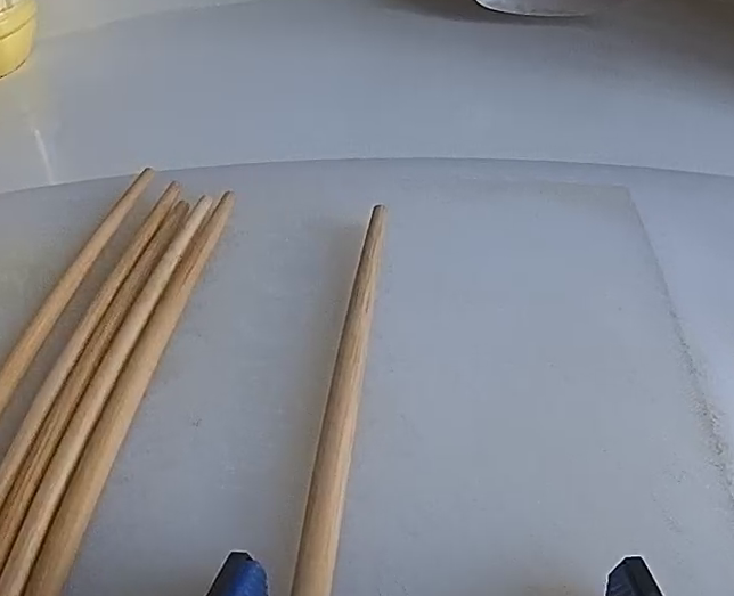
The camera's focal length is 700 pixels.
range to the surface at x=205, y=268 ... 198 mm
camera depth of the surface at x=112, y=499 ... 141 mm
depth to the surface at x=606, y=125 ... 270 mm
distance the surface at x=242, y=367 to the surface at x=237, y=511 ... 40 mm
